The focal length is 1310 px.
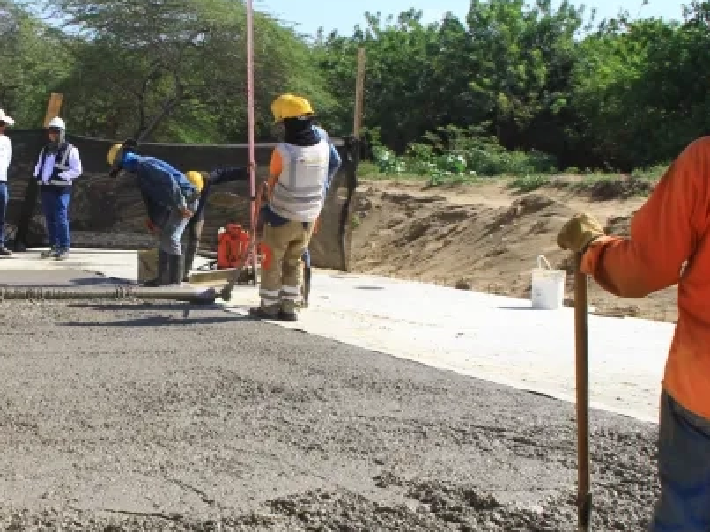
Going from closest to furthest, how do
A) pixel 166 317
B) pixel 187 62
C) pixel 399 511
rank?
pixel 399 511
pixel 166 317
pixel 187 62

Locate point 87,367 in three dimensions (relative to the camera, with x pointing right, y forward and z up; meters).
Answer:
(-1.52, 7.31, -0.58)

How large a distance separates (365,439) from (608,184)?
940 centimetres

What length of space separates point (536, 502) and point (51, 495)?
1735 millimetres

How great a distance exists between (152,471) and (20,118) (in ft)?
75.0

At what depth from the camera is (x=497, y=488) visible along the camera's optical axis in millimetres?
4883

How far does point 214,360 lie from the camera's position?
769 centimetres

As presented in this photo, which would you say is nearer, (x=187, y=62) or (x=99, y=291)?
(x=99, y=291)

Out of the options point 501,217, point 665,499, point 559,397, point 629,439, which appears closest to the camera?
point 665,499

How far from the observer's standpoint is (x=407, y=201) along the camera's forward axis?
1657 cm

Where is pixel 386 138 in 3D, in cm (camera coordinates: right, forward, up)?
(58, 2459, 238)

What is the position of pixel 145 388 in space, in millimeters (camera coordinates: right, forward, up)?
(-1091, 6730, -638)

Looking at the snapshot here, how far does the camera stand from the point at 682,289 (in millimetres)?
3308

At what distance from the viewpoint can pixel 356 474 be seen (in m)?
5.08

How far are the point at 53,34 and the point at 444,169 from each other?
33.4 feet

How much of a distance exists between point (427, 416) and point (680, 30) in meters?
13.3

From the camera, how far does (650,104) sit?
59.7 feet

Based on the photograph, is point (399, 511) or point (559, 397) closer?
point (399, 511)

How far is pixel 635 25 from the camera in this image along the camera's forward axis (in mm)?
21378

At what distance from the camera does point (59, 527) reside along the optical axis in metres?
4.17

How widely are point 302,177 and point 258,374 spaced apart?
94.4 inches

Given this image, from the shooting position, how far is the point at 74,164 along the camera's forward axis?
13786 mm

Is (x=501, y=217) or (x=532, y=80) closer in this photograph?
(x=501, y=217)
